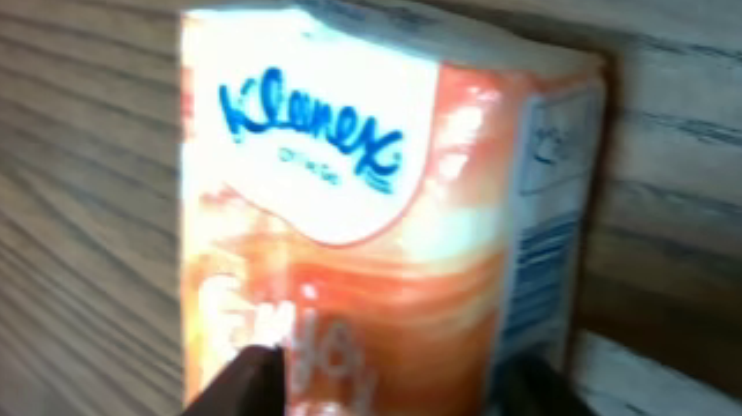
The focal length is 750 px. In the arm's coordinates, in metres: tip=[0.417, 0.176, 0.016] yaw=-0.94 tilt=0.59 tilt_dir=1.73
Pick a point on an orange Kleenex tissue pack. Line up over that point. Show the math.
Orange Kleenex tissue pack: at (394, 128)
Spot straight below the gripper: (393, 387)
Error right in the image ~ 0.005 m
Error up in the image ~ 0.035 m
Image right, in the arm's axes = (cos(yaw), sin(yaw)) = (cos(-0.94), sin(-0.94)) = (0.590, -0.808)
Image up, in the arm's axes = (-sin(yaw), cos(yaw)) = (0.808, 0.590)
Move = error right * image right + error up * image up = 0.005 * (0.590, -0.808) + 0.035 * (0.808, 0.590) = (0.031, 0.017) m
Target = tip + move = (0.417, 0.176) + (0.031, 0.017) = (0.448, 0.193) m
Length of the move = sqrt(0.031**2 + 0.017**2) = 0.035 m
Lined up to begin with (within 0.02 m)? 0.035 >= 0.02, so no
